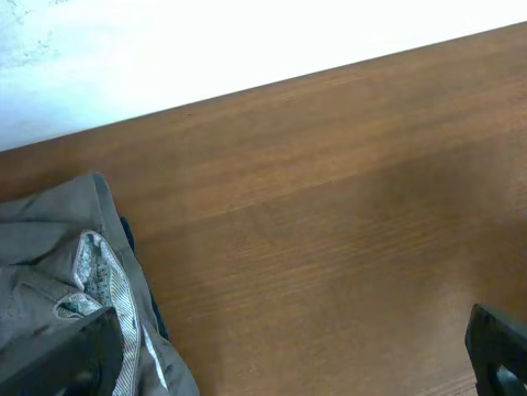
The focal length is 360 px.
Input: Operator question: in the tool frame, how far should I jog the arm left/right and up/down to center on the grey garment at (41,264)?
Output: left 21.6 centimeters, down 10.9 centimeters
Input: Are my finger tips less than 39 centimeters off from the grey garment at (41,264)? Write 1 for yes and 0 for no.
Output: 1
